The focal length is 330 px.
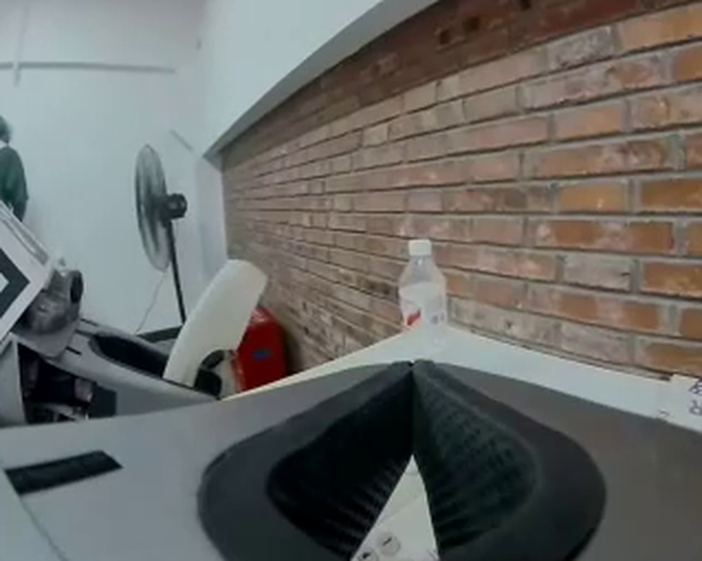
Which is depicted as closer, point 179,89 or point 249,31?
point 249,31

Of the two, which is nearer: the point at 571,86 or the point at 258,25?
the point at 571,86

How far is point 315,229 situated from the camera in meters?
1.198

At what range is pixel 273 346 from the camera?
4.894 ft

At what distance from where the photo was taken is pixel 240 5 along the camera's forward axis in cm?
124.8

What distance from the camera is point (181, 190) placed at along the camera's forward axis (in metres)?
2.447

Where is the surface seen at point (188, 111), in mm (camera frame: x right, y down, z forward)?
(-1340, -1263, 2340)

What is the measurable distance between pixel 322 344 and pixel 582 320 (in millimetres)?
1001

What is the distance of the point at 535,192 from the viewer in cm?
48.5

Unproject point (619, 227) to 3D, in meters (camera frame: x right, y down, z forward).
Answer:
(0.386, -0.060, 0.384)

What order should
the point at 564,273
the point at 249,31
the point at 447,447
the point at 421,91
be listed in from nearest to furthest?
the point at 447,447 → the point at 564,273 → the point at 421,91 → the point at 249,31

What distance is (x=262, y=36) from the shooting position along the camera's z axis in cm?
102.4

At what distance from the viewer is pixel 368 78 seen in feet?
2.583

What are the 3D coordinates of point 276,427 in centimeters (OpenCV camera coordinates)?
(-1.9, 3.6, 8.2)

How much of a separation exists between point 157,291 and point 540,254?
2.685 meters

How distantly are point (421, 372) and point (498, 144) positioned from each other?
21.62 inches

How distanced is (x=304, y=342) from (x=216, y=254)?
1.512 m

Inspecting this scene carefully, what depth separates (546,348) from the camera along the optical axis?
0.536 metres

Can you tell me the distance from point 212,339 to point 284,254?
1.303m

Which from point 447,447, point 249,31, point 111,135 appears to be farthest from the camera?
point 111,135

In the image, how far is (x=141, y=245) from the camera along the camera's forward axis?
7.809ft

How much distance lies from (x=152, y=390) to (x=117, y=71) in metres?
2.933

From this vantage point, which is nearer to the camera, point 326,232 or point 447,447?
point 447,447
